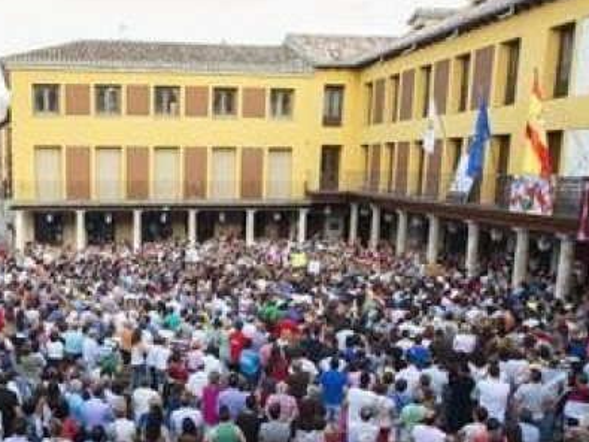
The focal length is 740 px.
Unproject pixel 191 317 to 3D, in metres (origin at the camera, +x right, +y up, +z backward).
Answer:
(-2.05, -1.92, -14.55)

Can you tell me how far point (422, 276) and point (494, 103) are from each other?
7.04 m

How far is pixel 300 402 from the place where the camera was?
9.22 metres

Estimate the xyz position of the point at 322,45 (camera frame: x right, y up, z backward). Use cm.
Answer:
(138, 892, -3905)

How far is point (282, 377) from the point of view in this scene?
10.8 metres

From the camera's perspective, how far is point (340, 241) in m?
36.4

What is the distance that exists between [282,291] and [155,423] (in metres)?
9.97

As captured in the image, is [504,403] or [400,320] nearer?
[504,403]

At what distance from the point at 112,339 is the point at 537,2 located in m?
16.7

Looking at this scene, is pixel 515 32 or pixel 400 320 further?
pixel 515 32

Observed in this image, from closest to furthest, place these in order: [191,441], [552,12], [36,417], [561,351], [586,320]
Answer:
1. [191,441]
2. [36,417]
3. [561,351]
4. [586,320]
5. [552,12]

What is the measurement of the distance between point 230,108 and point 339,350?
23842 mm

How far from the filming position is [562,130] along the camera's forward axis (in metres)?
21.7

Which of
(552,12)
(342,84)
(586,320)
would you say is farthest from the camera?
(342,84)

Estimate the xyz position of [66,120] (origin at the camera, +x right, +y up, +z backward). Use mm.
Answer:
(-10065, 4391, -32460)

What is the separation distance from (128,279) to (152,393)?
34.7ft

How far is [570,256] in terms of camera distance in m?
19.5

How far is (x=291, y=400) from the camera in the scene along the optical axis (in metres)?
8.97

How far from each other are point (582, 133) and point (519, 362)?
1139cm

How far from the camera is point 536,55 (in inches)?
902

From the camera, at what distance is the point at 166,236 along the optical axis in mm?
35382

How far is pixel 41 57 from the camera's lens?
32.2 metres

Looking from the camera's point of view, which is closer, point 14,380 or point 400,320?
point 14,380
